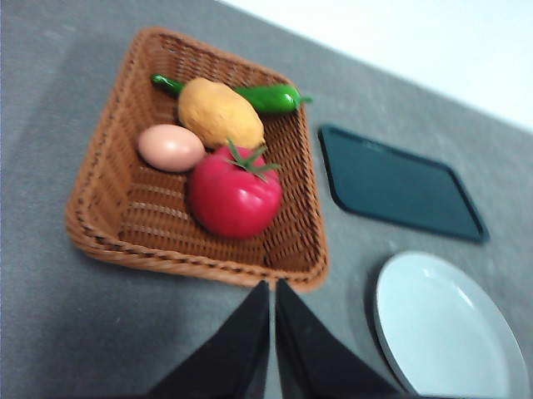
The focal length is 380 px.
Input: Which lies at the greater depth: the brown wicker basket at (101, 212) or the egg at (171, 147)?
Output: the egg
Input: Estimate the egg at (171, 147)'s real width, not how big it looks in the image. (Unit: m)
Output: around 0.043 m
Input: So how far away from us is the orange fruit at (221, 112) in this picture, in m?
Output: around 0.367 m
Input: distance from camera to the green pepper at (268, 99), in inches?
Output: around 16.7 in
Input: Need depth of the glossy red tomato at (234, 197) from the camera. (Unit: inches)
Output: around 11.6 in
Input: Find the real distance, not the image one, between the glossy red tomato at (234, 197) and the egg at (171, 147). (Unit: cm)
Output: around 8.7 cm
